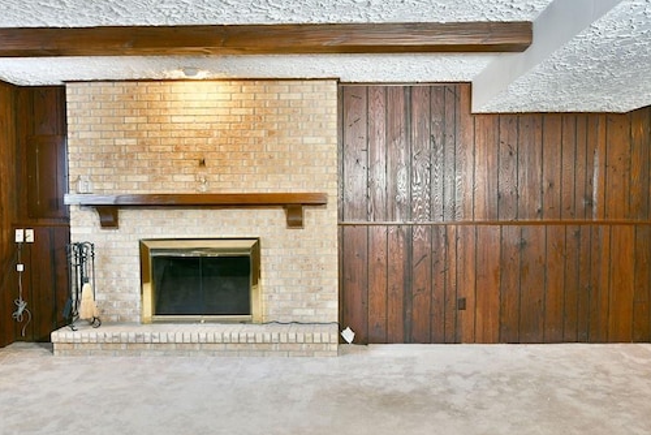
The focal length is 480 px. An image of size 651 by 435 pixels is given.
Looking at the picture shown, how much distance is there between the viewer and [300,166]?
4.15m

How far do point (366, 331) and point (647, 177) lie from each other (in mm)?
2828

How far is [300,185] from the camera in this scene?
163 inches

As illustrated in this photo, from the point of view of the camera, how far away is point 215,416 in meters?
2.81

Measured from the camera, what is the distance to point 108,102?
421 cm

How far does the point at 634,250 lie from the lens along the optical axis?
13.7 feet

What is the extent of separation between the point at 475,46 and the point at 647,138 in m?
2.39

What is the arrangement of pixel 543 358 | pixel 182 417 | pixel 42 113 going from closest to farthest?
1. pixel 182 417
2. pixel 543 358
3. pixel 42 113

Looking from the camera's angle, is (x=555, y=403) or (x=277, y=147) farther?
(x=277, y=147)

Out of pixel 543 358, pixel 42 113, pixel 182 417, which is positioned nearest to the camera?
pixel 182 417

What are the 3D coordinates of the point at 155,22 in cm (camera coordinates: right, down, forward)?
(-97, -111, 279)

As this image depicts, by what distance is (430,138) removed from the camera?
13.8ft

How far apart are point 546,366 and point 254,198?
8.66ft

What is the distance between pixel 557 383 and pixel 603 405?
1.25ft

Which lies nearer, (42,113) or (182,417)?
(182,417)

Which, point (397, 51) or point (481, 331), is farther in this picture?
point (481, 331)

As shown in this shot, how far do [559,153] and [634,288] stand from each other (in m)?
1.39

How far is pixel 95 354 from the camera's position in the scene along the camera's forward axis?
397 cm

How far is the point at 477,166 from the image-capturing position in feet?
13.8

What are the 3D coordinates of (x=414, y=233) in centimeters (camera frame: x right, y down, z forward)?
(79, 15, 424)

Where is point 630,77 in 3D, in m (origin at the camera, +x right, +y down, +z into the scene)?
(1.91, -0.87, 2.96)

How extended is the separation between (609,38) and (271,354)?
3.13 meters

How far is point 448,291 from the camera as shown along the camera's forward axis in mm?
4253
